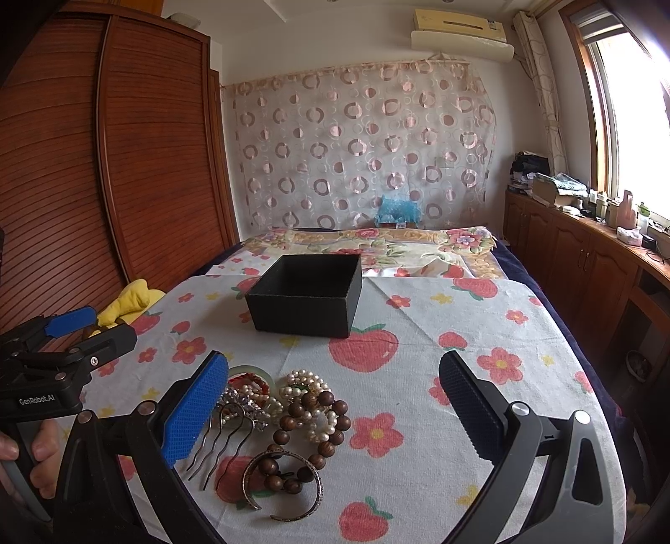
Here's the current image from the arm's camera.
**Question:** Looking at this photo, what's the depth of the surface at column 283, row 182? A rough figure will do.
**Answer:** It's roughly 212 centimetres from the lens.

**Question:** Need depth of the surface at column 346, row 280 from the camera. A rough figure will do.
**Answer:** I'd say 39 centimetres.

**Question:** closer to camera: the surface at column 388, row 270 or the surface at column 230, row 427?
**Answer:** The surface at column 230, row 427, by the look of it.

